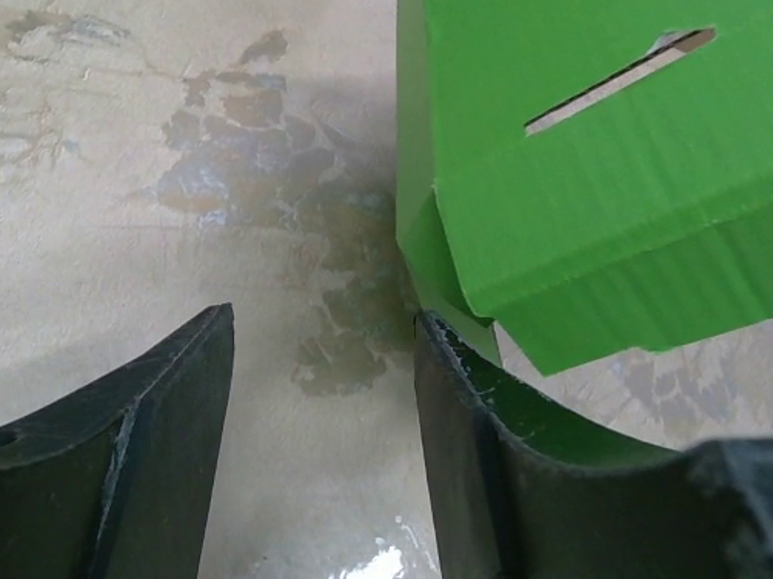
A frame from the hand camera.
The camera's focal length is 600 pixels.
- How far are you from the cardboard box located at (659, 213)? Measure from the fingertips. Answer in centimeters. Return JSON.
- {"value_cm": 8.1}
